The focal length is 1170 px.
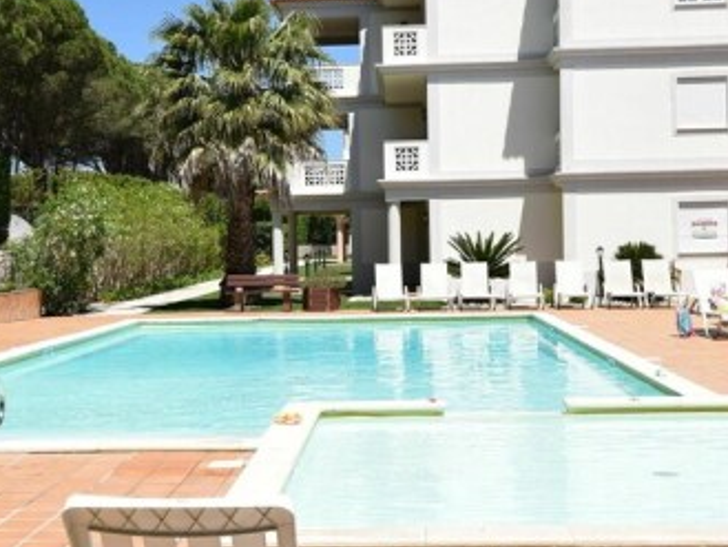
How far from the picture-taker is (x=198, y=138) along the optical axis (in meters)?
24.7

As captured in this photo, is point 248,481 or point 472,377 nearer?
point 248,481

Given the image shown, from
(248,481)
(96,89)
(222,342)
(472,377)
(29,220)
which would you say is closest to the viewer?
(248,481)

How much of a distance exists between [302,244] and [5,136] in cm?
2022

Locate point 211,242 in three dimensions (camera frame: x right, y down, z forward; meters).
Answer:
(-5.42, -1.10, 41.31)

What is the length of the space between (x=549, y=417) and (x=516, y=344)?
846cm

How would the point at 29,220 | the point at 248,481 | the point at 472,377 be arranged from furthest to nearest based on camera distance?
1. the point at 29,220
2. the point at 472,377
3. the point at 248,481

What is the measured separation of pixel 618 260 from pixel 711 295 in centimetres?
797

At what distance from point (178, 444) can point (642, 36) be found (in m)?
21.5

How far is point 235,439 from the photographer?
910 cm

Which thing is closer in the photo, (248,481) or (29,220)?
(248,481)

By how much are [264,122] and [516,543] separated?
19803 millimetres

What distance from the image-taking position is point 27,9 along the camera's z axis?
4182cm

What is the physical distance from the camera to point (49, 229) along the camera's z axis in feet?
81.3

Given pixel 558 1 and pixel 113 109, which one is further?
pixel 113 109

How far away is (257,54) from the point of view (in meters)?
25.4

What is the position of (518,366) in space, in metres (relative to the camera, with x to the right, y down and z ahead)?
(2.07, 1.25, 15.85)

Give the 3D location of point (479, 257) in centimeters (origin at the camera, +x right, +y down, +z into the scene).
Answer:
(268, -36, 2750)

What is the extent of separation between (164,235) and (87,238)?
28.1ft

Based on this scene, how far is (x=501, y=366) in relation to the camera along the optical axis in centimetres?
1590

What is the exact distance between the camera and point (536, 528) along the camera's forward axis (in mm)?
6210

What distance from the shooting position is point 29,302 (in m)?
24.3

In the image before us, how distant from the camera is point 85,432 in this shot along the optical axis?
444 inches
